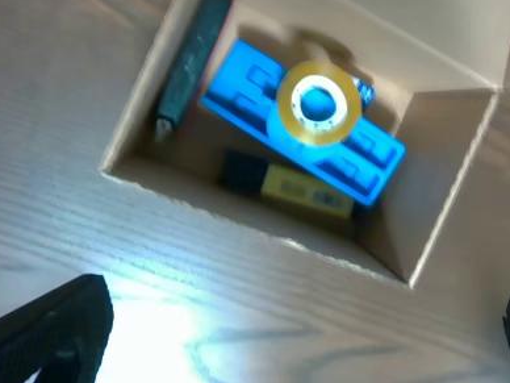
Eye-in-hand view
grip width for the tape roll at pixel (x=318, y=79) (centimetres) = 5
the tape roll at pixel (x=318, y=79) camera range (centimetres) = 27
